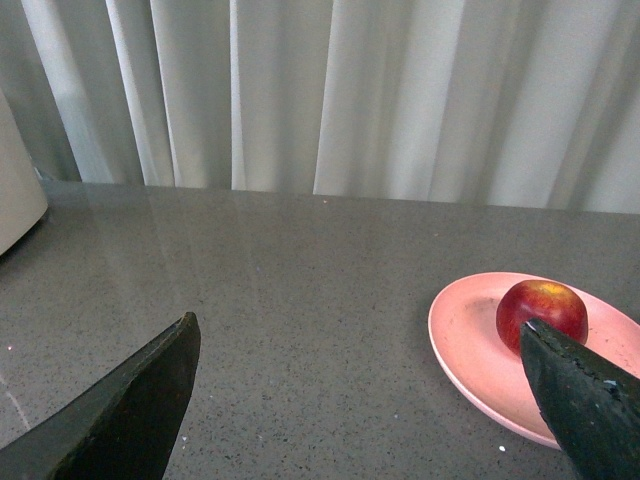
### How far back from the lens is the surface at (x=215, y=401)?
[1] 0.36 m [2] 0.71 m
[1] 0.36 m

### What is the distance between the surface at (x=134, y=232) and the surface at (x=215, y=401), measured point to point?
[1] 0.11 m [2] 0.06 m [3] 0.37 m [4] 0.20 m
[3] 0.37 m

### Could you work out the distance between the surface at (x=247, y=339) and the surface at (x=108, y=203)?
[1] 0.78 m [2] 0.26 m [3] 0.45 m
[3] 0.45 m

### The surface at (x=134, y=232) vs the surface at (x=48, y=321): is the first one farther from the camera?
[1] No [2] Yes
[2] Yes

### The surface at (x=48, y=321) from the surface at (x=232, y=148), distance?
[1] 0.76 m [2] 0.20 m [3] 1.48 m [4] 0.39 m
[4] 0.39 m

